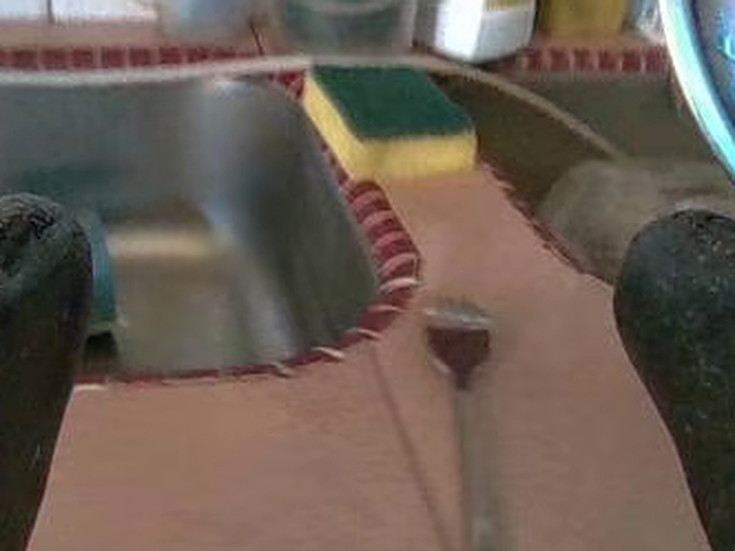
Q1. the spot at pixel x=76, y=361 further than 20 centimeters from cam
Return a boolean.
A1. False

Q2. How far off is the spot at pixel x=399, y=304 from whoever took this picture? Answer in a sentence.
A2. It's roughly 36.5 centimeters from the lens.

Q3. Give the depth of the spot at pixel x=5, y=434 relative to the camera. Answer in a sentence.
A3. Its depth is about 7.5 centimeters.

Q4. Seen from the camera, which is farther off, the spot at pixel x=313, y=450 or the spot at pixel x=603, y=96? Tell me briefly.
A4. The spot at pixel x=603, y=96.

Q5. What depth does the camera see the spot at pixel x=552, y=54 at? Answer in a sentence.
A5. I'd estimate 65.6 centimeters.

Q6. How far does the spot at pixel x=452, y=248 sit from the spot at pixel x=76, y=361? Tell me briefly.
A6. Around 31.4 centimeters.

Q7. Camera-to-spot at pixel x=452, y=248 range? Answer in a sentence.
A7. It's about 40.3 centimeters away.

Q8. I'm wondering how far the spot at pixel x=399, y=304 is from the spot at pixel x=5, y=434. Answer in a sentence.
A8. They're about 29.3 centimeters apart.

